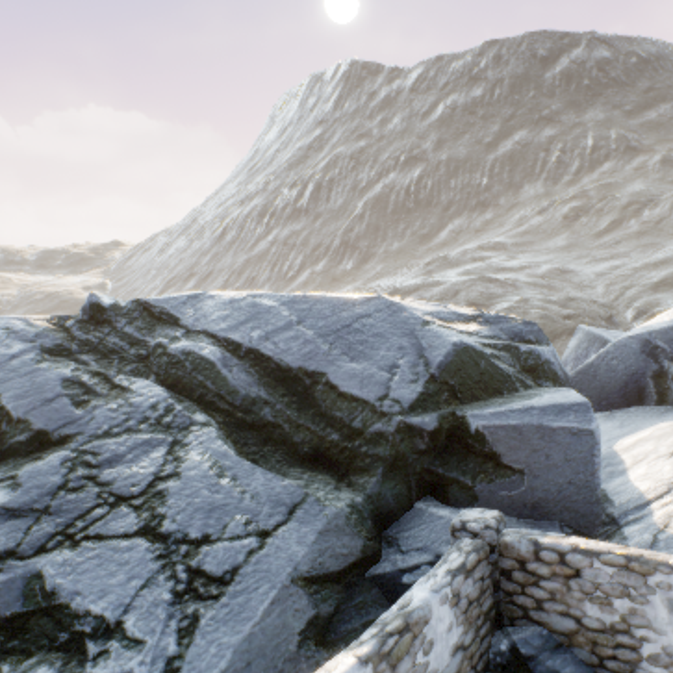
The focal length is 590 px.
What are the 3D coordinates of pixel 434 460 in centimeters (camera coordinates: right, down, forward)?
(193, 242, 1122)

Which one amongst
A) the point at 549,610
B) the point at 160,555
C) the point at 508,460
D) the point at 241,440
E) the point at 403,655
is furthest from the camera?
the point at 241,440

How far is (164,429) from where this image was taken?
37.9ft

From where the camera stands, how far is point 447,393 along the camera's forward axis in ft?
40.1

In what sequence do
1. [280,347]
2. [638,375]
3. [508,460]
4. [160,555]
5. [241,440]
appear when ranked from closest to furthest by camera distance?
[160,555], [508,460], [241,440], [280,347], [638,375]

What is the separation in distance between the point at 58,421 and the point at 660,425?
510 inches

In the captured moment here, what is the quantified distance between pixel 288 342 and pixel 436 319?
3617 millimetres

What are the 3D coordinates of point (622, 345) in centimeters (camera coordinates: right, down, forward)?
(811, 29, 1615)

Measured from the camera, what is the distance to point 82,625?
28.2 feet

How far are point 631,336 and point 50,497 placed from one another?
14530 millimetres

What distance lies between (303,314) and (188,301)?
2.89 metres

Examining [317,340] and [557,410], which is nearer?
[557,410]

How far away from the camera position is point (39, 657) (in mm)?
8649

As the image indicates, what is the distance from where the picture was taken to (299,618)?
849 cm

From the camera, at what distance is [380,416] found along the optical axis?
443 inches

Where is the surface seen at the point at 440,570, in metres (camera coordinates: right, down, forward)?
(1.44, 3.21, 7.89)

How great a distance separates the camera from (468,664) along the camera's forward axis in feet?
25.9

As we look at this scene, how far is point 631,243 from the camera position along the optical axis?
4758 centimetres

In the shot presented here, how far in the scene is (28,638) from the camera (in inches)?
352

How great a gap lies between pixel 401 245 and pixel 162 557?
68.8 metres

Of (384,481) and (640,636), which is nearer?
(640,636)

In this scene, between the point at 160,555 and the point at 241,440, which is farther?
the point at 241,440

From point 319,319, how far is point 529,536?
282 inches
